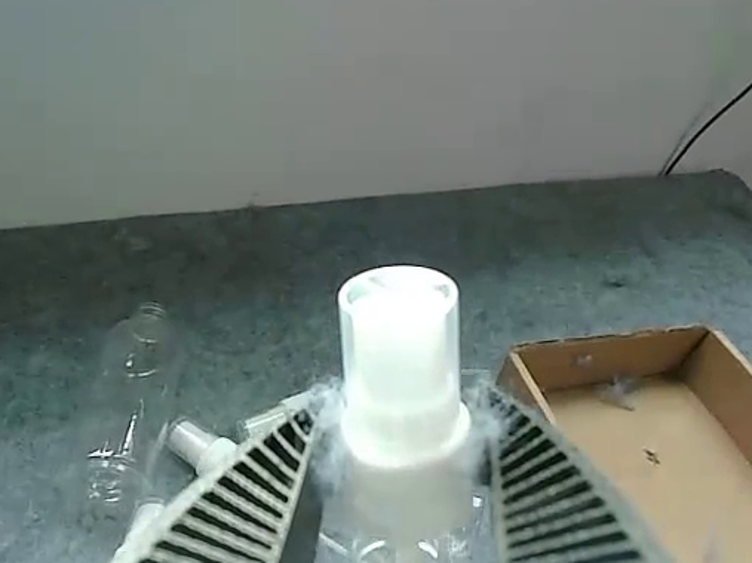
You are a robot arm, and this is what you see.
dist the cardboard box at pixel (745, 500) to the small bottle at pixel (129, 417) = 34.0 centimeters
the small bottle at pixel (129, 417) real width = 4.1 centimeters
